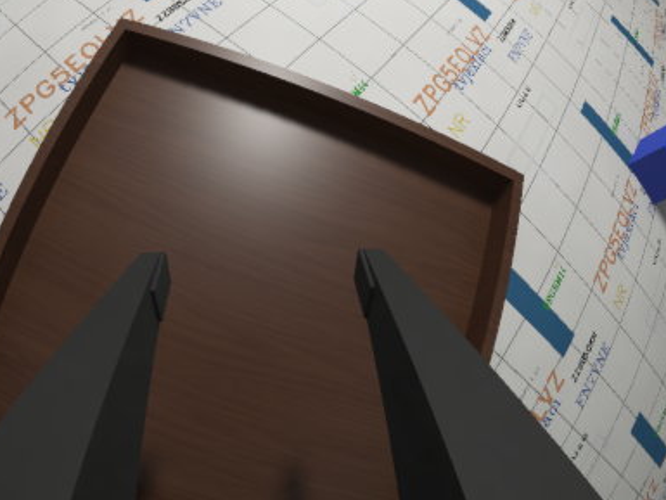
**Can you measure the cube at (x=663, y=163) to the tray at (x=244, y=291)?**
The distance from the cube at (x=663, y=163) to the tray at (x=244, y=291) is 13.3 in.

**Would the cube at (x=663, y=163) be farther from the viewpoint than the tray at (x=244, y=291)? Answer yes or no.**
yes

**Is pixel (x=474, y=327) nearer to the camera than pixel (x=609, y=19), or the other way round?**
Comparing pixel (x=609, y=19) with pixel (x=474, y=327), the nearer to the camera is pixel (x=474, y=327).

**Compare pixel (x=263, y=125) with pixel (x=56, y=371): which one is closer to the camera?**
Weighing pixel (x=263, y=125) against pixel (x=56, y=371) for camera distance, the nearer is pixel (x=56, y=371).

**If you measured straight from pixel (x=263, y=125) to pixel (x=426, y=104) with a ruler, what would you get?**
Taking depth into account, pixel (x=263, y=125) and pixel (x=426, y=104) are 4.2 in apart.

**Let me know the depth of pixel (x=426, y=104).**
Measured from the camera, pixel (x=426, y=104) is 10.2 in away.

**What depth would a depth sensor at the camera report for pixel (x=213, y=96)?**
The z-distance from the camera to pixel (x=213, y=96) is 8.7 in.

